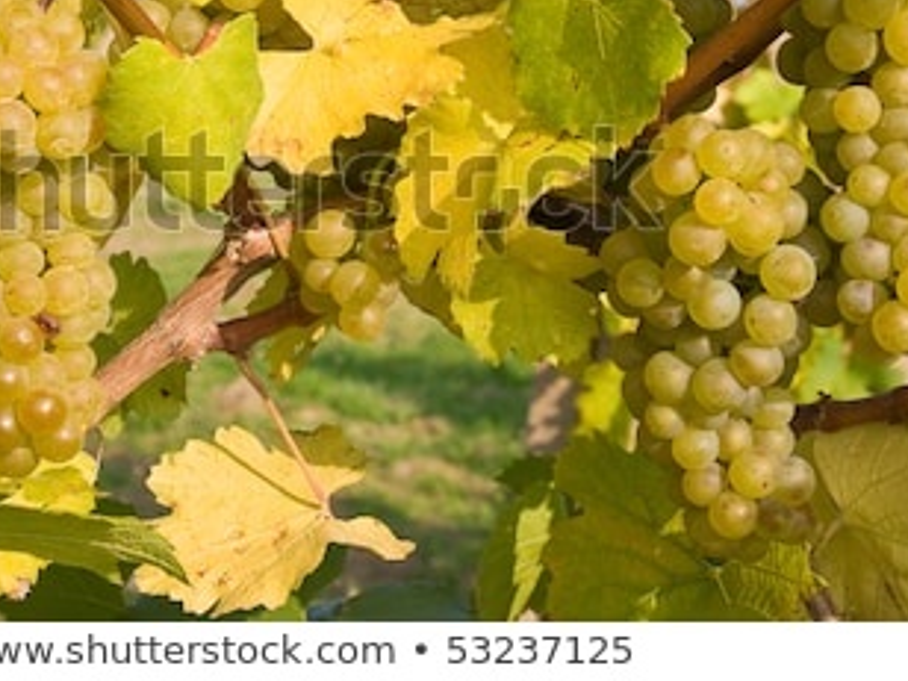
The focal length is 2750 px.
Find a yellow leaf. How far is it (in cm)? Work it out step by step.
Location: (255, 520)
Endpoints: (137, 573), (361, 476)
Span in pixels = √((361 − 137)² + (573 − 476)²) = 244 px
True span ≈ 8.6 cm
Distance from the camera = focal length × true span ÷ span in pixels = 2750 × 8.6 ÷ 244 = 96.9 cm
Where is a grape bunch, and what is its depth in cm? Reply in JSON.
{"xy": [13, 216], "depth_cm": 88.6}
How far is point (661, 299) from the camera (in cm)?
90.0
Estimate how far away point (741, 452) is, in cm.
89.6
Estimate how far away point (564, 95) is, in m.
0.88
